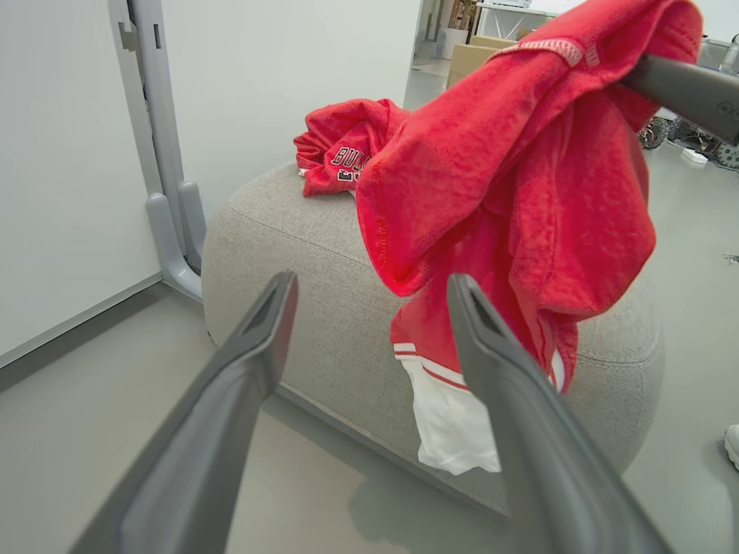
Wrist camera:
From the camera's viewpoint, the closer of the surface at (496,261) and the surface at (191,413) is the surface at (191,413).
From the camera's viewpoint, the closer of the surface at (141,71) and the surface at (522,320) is the surface at (522,320).
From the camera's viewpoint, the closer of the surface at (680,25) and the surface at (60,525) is the surface at (680,25).
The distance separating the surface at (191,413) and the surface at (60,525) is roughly 23in.
